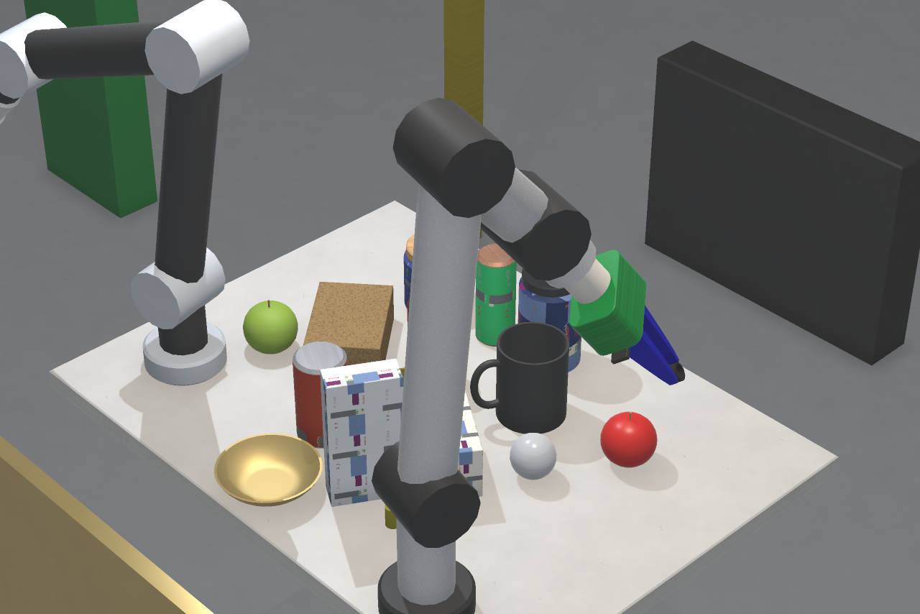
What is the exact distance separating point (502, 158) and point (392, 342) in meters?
0.790

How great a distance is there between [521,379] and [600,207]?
65.49 inches

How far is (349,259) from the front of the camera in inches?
107.94

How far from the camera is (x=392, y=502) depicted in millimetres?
2053

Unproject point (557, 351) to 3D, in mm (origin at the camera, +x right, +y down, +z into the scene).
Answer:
(122, 56, 2436)

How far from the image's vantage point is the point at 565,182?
4.078 metres

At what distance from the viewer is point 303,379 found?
233.8 cm

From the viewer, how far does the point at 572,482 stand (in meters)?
2.347

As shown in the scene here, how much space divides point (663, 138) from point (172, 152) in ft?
5.245

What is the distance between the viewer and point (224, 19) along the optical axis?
2.216 m

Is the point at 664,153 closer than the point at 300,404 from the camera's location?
No

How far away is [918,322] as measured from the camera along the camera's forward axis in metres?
3.669

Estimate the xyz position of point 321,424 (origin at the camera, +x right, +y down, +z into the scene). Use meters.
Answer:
(-0.169, 0.144, 2.372)

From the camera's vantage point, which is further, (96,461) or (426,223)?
(96,461)

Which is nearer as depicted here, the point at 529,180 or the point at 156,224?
the point at 529,180

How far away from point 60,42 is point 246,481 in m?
0.587

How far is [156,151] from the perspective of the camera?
13.708 feet
